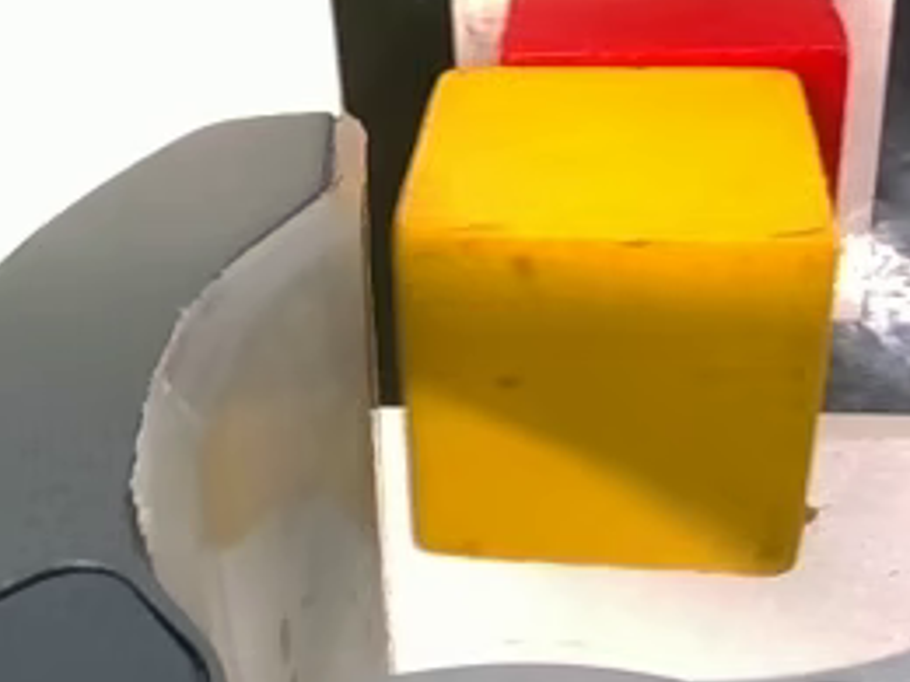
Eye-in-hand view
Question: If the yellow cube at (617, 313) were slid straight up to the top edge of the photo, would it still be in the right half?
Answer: yes

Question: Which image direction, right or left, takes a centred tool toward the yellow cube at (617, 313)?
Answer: right

